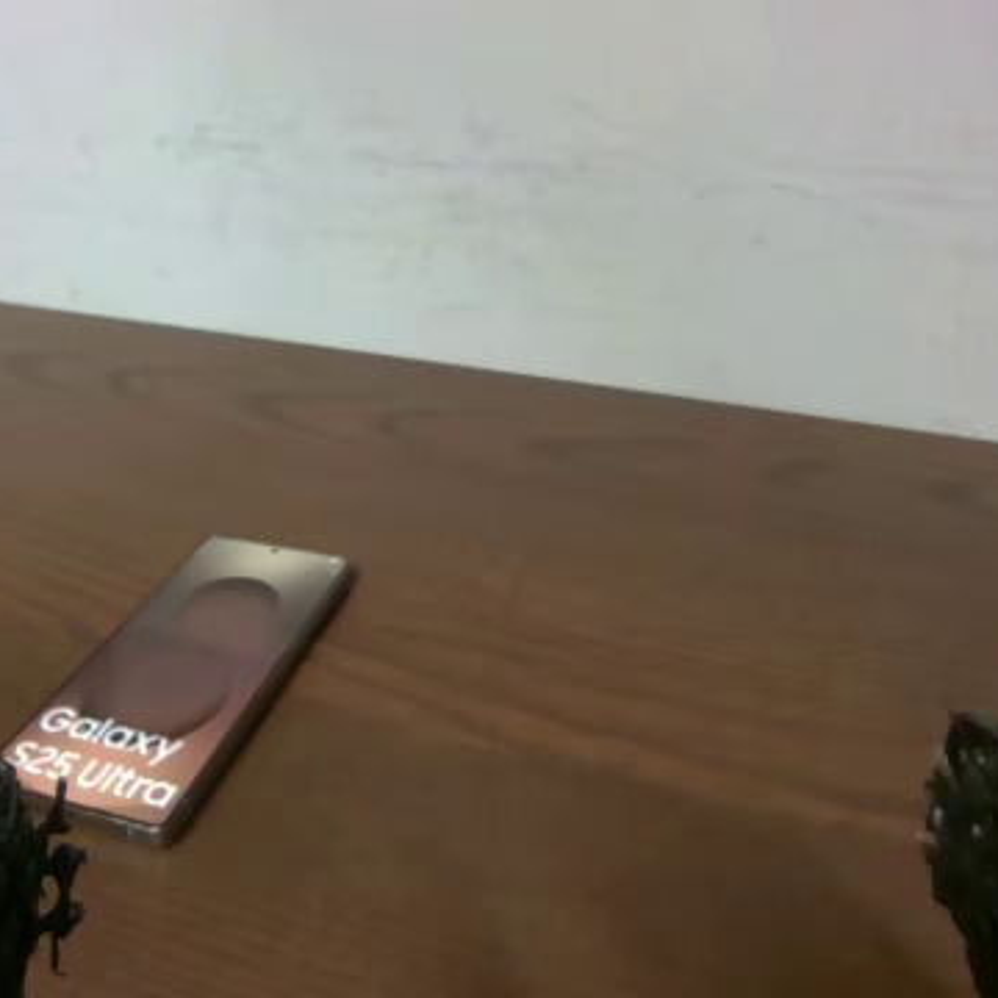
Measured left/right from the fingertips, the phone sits 116 millimetres left.
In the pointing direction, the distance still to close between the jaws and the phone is 188 millimetres.
